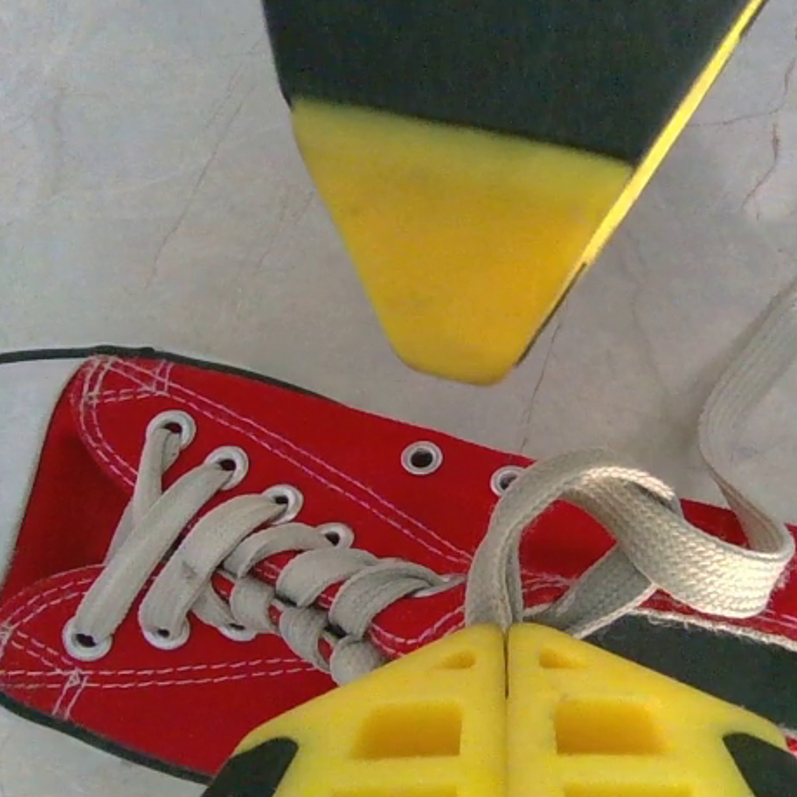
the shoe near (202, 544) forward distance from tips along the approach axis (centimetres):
3.5
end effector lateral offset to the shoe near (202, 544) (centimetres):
left by 5.7
